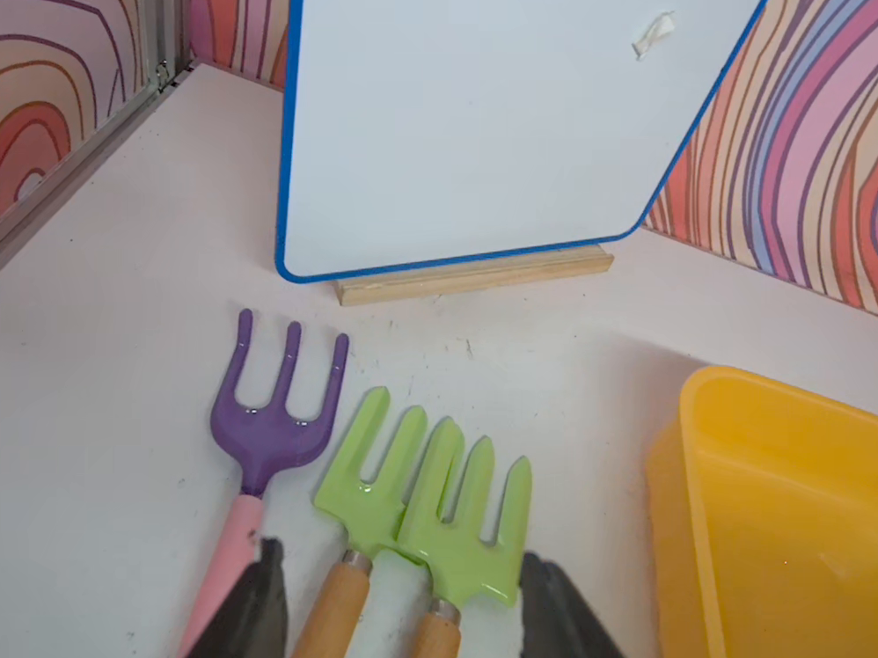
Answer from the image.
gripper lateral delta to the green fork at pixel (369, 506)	left: 1.5 cm
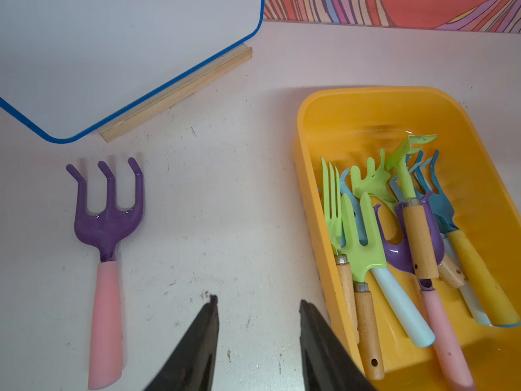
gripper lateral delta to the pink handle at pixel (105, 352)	left: 13.8 cm
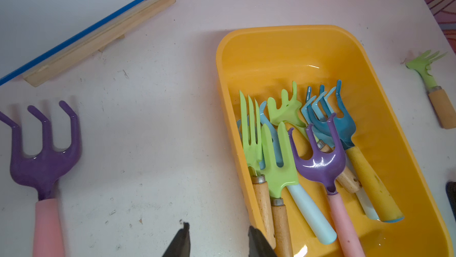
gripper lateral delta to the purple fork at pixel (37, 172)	left: 21.0 cm
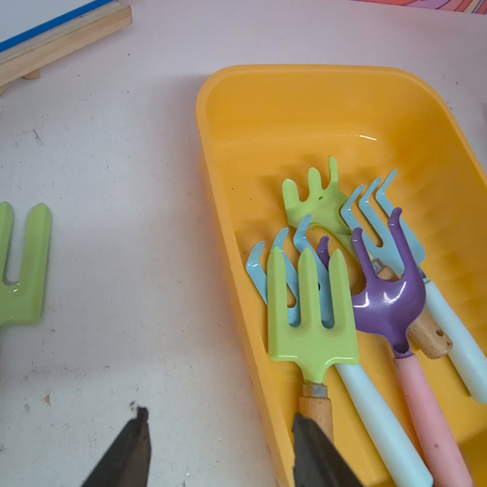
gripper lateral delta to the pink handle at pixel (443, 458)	right: 16.4 cm
